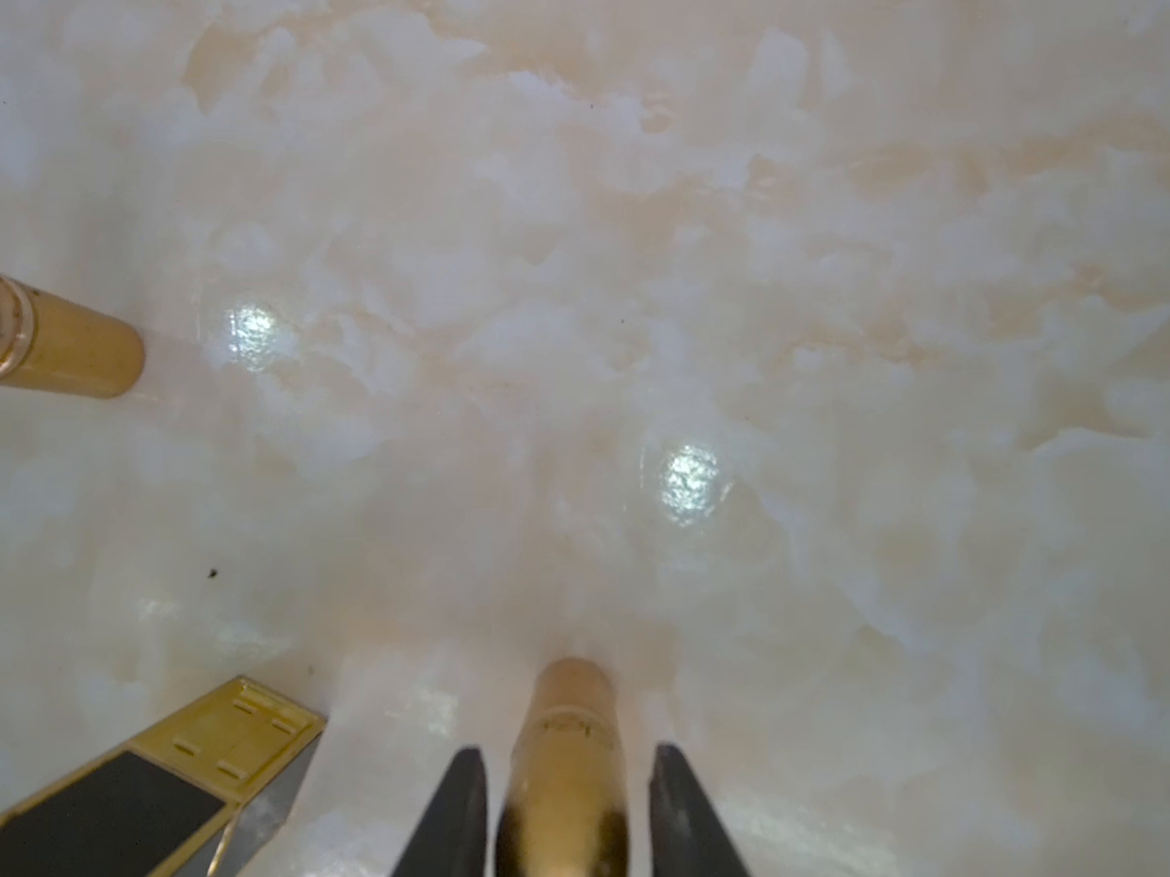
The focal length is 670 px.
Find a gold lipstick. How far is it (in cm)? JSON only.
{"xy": [558, 835], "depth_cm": 7.8}
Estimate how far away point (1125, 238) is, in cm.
15.1
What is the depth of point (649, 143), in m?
0.157
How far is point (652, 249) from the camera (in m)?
0.154
